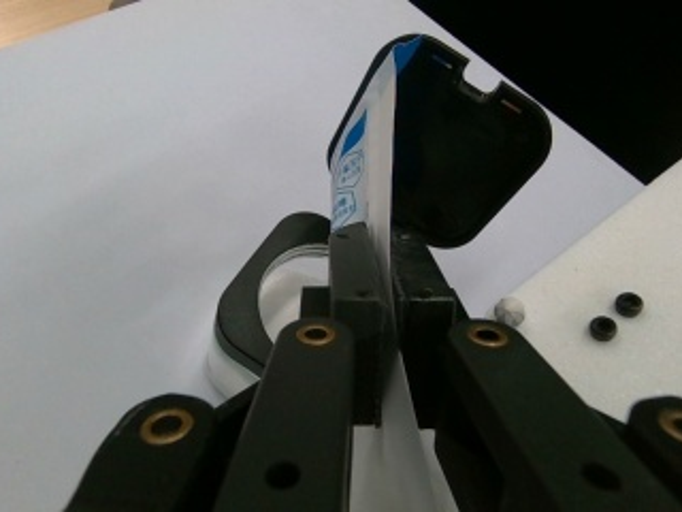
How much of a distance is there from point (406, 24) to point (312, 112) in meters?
0.17

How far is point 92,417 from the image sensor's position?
0.698 ft

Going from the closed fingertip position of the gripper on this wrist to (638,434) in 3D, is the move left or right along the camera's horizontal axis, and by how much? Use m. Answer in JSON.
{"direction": "right", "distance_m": 0.030}

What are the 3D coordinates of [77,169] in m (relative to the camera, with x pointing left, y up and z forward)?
(0.158, 0.052, 0.271)

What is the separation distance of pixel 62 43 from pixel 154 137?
10.2 cm

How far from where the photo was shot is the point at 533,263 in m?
0.35

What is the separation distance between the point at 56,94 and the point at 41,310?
15.1 cm

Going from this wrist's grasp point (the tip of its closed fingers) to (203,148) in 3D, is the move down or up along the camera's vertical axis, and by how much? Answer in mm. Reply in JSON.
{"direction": "up", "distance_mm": 74}

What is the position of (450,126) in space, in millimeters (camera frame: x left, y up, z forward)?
(-41, 48, 175)

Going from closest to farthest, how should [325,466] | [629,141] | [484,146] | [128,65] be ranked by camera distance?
[325,466] → [484,146] → [128,65] → [629,141]

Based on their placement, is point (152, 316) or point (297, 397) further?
point (152, 316)

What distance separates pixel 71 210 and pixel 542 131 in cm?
24.4

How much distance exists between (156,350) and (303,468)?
0.21 meters

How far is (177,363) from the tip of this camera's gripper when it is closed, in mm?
163

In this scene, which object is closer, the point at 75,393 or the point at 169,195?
the point at 75,393

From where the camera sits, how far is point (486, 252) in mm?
342

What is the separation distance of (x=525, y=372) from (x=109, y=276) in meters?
0.24

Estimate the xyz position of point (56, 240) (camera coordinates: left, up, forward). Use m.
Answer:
(0.156, 0.009, 0.247)

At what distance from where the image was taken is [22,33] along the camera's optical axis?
0.33 meters

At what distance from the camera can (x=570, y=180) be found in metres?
0.42

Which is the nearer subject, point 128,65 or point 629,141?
point 128,65

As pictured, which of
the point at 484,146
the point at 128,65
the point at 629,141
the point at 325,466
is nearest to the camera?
the point at 325,466

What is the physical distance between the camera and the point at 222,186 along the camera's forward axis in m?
0.30

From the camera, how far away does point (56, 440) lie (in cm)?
20.4

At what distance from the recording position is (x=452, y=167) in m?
0.18

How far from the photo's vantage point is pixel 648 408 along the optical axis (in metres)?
0.06

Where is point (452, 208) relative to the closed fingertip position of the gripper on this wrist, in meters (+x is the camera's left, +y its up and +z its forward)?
(-0.040, 0.022, 0.082)
